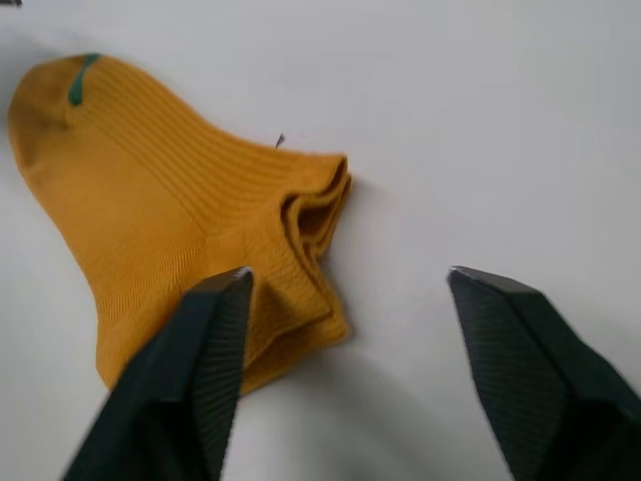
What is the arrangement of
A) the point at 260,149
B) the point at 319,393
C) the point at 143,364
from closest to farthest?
the point at 143,364
the point at 319,393
the point at 260,149

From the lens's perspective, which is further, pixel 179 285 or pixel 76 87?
pixel 76 87

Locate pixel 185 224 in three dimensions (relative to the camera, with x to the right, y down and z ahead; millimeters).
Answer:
(-51, -6, 150)

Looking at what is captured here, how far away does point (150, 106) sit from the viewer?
0.635ft

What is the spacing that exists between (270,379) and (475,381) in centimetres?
5.6

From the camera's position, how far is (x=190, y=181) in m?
0.164

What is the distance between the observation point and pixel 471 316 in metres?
0.093

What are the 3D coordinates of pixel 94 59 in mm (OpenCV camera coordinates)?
(-125, -101, 214)

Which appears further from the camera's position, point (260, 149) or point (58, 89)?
point (58, 89)

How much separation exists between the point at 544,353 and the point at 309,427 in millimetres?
68

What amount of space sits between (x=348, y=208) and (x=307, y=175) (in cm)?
1.9

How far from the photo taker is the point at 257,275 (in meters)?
0.121

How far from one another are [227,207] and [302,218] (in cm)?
3.4

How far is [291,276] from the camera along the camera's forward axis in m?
0.119

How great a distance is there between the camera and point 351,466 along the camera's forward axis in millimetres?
101

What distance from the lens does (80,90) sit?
8.34 inches

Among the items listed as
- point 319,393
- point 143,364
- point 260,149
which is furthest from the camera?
point 260,149

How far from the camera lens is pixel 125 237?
6.13 inches

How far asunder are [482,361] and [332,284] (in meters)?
0.050

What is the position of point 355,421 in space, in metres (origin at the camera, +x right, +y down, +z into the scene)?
(0.010, 0.049, 0.105)

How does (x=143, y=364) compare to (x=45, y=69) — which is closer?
(x=143, y=364)

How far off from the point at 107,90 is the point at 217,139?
8.4 centimetres

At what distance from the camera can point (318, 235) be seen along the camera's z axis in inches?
4.98
